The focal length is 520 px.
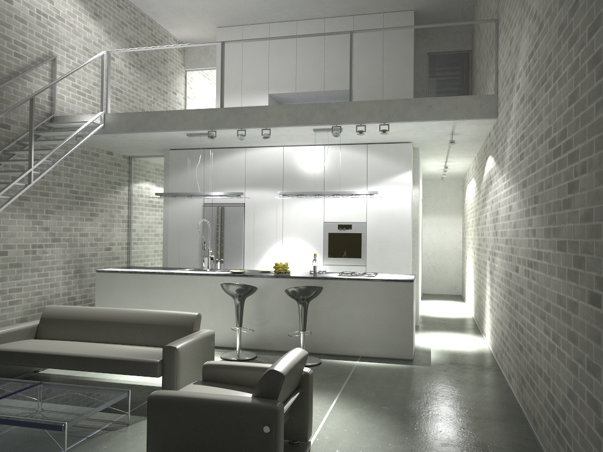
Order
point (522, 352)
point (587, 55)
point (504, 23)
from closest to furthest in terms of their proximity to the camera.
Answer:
1. point (587, 55)
2. point (522, 352)
3. point (504, 23)

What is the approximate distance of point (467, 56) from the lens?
10942 millimetres

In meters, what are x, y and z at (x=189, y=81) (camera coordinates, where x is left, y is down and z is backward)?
(2.67, -3.45, -12.45)

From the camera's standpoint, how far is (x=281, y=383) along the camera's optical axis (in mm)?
3115

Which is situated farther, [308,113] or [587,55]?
[308,113]

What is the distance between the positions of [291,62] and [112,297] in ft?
20.4

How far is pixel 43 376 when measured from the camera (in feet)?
17.9

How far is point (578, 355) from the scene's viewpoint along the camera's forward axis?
2925mm

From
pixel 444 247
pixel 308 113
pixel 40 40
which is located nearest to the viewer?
pixel 308 113

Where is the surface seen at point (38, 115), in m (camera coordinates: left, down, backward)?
(3.92, -1.66, -7.79)

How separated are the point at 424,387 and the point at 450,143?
12.4 feet

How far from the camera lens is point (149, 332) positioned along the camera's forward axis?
5.25 m

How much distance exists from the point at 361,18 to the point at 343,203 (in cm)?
443

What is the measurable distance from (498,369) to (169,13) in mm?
9065

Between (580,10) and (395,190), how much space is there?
5395 mm

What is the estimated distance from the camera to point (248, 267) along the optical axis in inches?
348

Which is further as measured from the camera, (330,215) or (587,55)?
(330,215)

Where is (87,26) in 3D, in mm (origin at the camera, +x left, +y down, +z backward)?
(3643, -3393, -8889)

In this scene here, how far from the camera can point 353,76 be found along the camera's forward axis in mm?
10630

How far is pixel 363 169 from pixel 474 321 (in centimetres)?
348

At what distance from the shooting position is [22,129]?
295 inches

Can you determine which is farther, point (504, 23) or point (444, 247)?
point (444, 247)

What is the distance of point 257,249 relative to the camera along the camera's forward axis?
881cm
